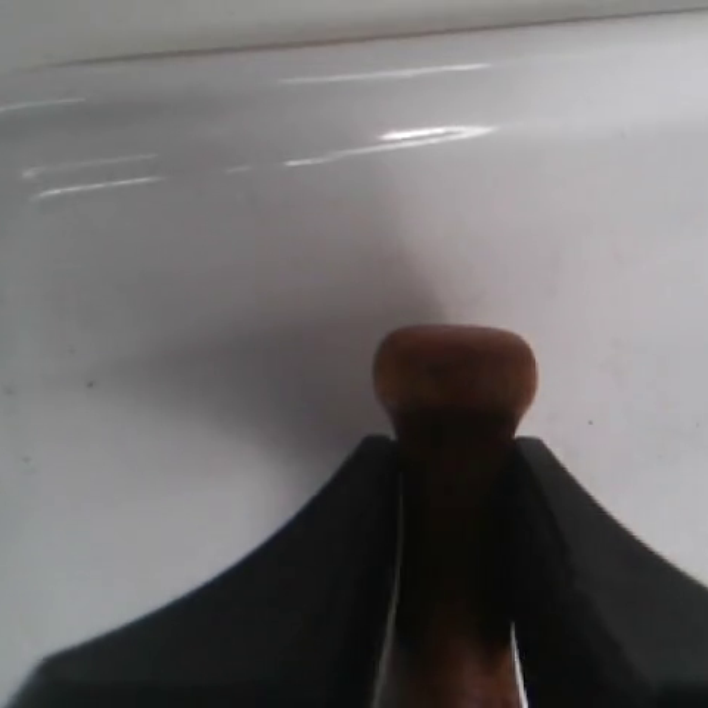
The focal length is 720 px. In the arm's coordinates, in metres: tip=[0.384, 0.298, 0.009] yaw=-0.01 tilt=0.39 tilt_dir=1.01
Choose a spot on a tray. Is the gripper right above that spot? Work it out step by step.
Tray: pixel (636, 191)
Going straight down, the gripper lands at: (453, 527)
Error right in the image ≈ 0.046 m
Error up in the image ≈ 0.062 m
Image right, in the arm's axes = (cos(yaw), sin(yaw)) = (cos(-0.01), sin(-0.01)) = (1.000, -0.010)
Image up, in the arm's axes = (-sin(yaw), cos(yaw)) = (0.010, 1.000)
Move = error right × image right + error up × image up = 0.046 × (1.000, -0.010) + 0.062 × (0.010, 1.000) = (0.047, 0.062) m
New position = tip + move = (0.384, 0.298) + (0.047, 0.062) = (0.431, 0.360) m
Distance to move = √(0.047² + 0.062²) = 0.078 m
Lined up (within 0.02 m)? 0.078 ≥ 0.02, so no
